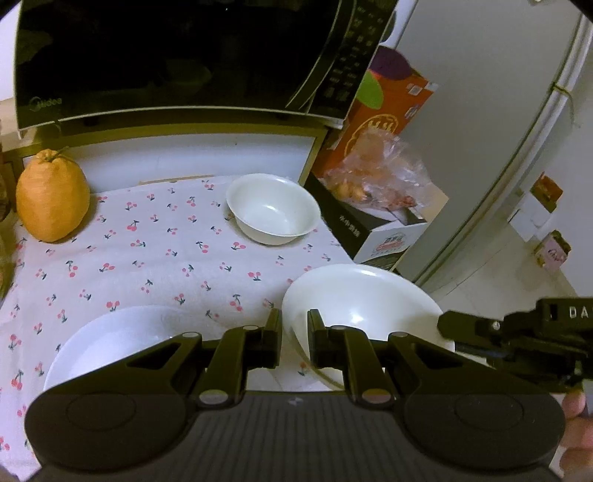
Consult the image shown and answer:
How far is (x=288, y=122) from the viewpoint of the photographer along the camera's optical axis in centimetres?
40.7

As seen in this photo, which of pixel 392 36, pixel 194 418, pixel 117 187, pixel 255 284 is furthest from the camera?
pixel 392 36

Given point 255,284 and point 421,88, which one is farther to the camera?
point 421,88

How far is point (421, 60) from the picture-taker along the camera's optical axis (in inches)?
22.26

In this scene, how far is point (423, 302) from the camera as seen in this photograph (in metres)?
0.184

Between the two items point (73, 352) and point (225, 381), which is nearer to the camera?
point (225, 381)

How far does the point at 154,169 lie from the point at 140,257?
0.150 meters

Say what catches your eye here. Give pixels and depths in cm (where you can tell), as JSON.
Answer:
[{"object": "white plate", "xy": [111, 341], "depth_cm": 16.4}, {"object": "large orange citrus fruit", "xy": [52, 197]}, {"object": "fridge door", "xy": [482, 130], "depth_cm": 50.9}, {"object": "white bowl", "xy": [363, 304], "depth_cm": 20.7}, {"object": "cherry-print tablecloth", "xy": [156, 252], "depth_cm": 26.6}, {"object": "black microwave", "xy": [178, 56], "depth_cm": 20.2}]

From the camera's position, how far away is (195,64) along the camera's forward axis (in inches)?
8.62

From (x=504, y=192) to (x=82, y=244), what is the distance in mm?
803

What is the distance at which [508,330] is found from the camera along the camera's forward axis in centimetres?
11.6

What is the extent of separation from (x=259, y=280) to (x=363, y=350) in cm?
21.5

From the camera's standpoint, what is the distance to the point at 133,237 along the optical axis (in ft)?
0.880

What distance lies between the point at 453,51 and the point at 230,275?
760 millimetres

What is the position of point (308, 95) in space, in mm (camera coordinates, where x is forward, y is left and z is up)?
(308, -18, 197)

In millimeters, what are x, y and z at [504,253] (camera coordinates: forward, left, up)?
(1488, -1448, -10)

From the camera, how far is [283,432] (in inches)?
1.86

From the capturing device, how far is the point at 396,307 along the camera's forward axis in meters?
0.196
